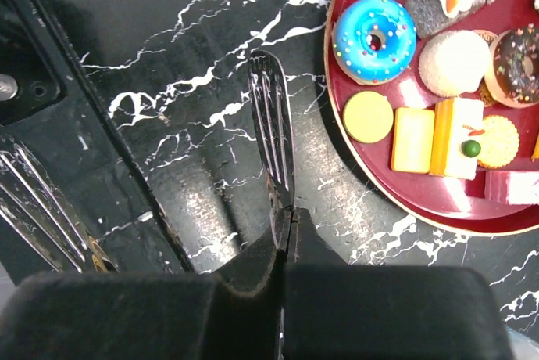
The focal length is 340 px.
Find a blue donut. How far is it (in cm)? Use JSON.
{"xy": [374, 23], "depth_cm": 26.7}
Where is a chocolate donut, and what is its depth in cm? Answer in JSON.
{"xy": [529, 43], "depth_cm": 28.2}
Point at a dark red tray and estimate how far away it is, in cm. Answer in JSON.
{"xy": [446, 201], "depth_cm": 31.1}
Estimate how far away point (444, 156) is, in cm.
27.8
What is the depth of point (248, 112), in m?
0.287
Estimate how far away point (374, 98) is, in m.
0.289
